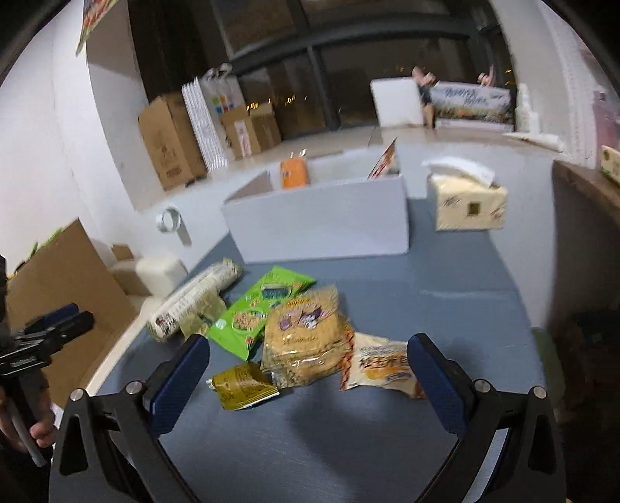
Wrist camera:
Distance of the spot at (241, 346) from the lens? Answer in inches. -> 10.0 inches
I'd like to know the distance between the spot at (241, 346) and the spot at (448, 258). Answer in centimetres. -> 29.9 centimetres
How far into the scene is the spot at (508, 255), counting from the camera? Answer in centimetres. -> 45.6 centimetres
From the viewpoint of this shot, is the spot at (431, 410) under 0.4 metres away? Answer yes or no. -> Yes
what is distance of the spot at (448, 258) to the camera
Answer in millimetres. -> 299 millimetres
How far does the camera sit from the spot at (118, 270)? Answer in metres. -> 0.985 metres
